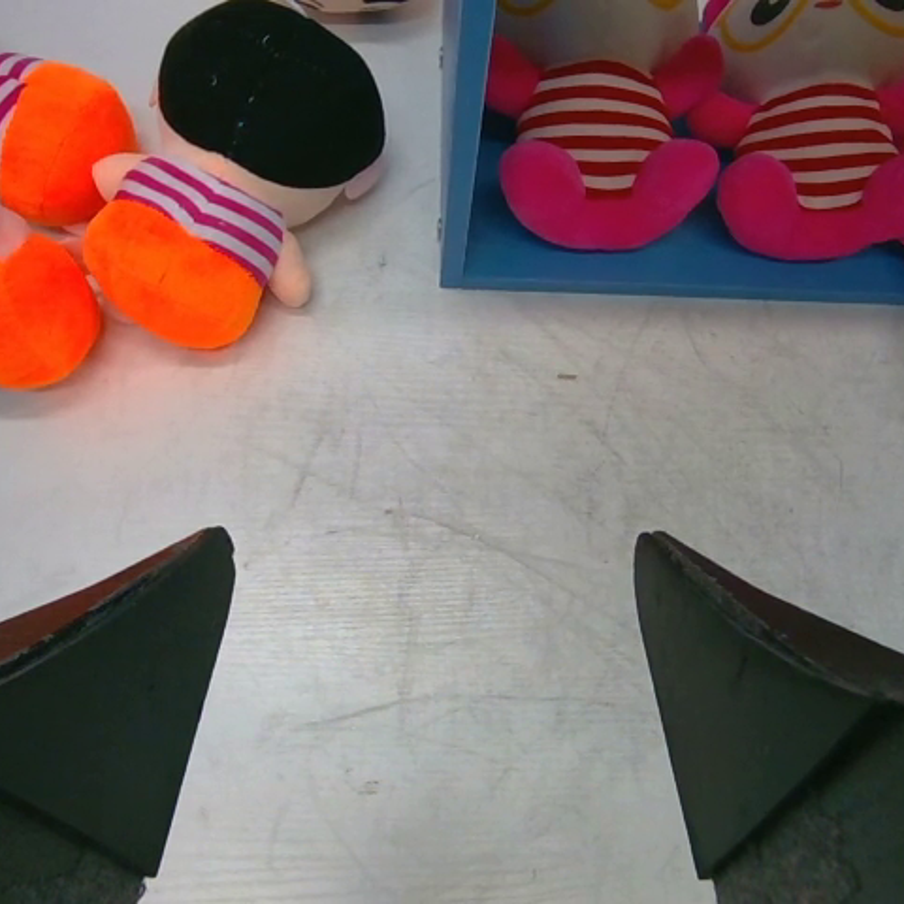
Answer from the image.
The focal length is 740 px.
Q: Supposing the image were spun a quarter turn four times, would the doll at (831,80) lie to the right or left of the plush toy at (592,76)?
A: right
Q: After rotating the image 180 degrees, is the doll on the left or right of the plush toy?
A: left
